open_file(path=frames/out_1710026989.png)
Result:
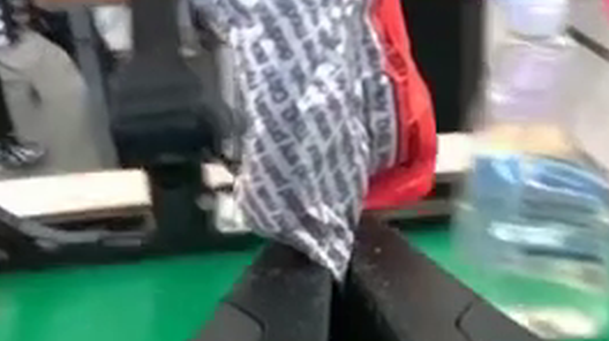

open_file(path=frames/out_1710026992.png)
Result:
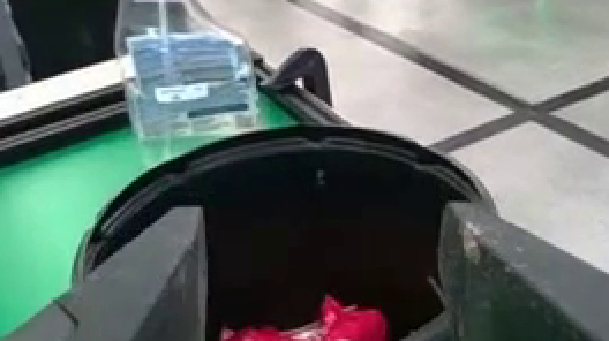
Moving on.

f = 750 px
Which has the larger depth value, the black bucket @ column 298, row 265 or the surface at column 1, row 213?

the surface at column 1, row 213

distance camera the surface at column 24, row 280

approximately 20.7 inches

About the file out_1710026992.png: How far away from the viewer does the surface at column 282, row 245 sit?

approximately 16.2 inches

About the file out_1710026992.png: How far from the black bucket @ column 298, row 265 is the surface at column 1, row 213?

approximately 12.2 inches

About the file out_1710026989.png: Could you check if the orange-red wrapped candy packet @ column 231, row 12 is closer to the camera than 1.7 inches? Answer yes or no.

no

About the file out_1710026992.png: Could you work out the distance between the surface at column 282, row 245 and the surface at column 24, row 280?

approximately 8.8 inches

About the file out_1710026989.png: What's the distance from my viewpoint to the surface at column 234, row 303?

approximately 3.0 inches

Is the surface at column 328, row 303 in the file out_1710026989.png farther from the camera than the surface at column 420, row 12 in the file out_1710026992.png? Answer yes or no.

no

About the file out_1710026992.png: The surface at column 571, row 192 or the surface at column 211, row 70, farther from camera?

the surface at column 571, row 192

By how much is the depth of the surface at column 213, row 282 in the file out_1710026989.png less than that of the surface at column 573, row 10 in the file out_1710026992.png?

93.6 inches

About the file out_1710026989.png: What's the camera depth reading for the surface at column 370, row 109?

approximately 4.1 inches

